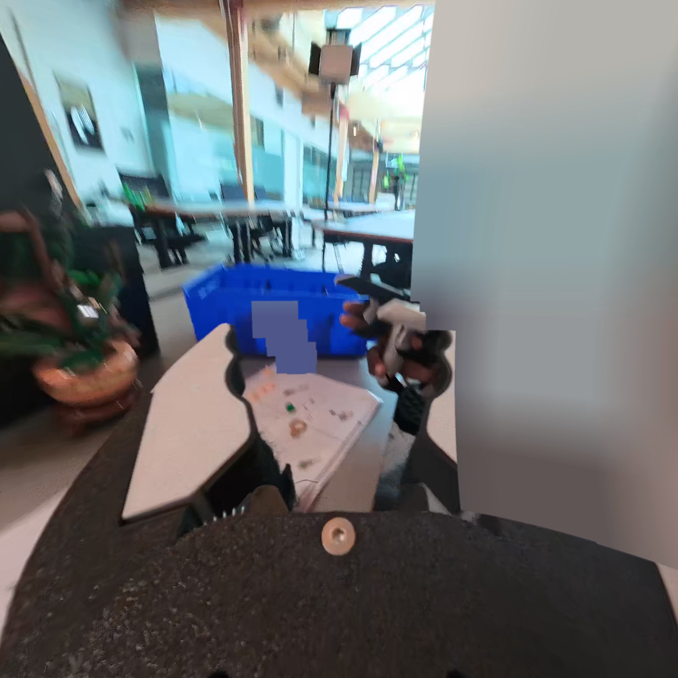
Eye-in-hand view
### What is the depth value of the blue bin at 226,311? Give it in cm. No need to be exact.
42 cm.

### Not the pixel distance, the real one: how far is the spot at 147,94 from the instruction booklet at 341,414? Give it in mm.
6414 mm.

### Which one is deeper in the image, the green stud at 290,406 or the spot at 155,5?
The spot at 155,5.

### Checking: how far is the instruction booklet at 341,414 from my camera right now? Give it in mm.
358 mm.

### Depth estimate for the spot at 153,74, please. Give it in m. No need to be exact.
4.31 m.

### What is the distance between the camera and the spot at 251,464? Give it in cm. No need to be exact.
7 cm.

